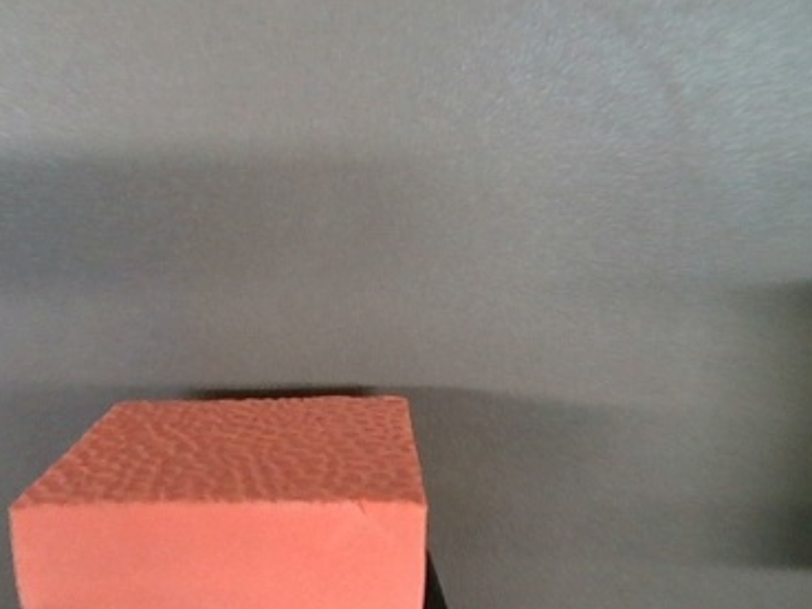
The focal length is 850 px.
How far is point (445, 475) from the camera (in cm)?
18.8
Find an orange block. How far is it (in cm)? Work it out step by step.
Pixel: (218, 555)
Edge pixels: (20, 600), (421, 600)
Apparent size = 421 - 20 = 401 px
Actual size ≈ 5.7 cm
Distance = focal length · actual size / apparent size = 850 · 5.7 / 401 = 12.1 cm
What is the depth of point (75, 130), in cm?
18.5
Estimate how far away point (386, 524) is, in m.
0.115
